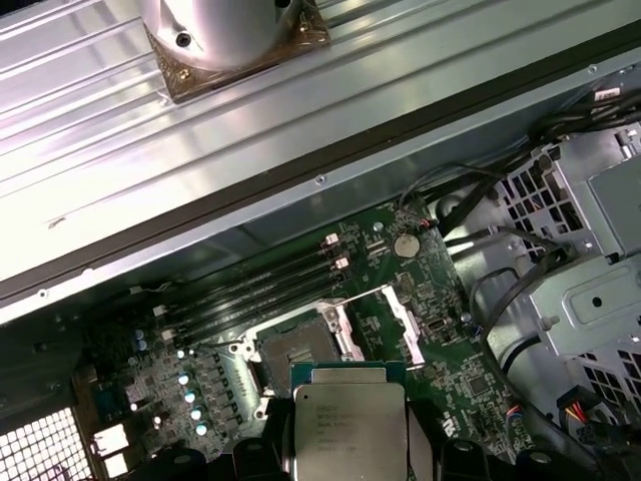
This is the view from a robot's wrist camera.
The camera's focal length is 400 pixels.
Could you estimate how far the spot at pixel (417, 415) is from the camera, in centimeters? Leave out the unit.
13.1
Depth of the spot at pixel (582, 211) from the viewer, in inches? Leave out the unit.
9.7
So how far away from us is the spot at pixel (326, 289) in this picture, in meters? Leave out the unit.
0.323
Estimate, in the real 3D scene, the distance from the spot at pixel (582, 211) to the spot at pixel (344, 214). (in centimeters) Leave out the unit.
16.4
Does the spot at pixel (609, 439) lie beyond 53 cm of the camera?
No.
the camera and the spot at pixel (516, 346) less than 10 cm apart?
No.
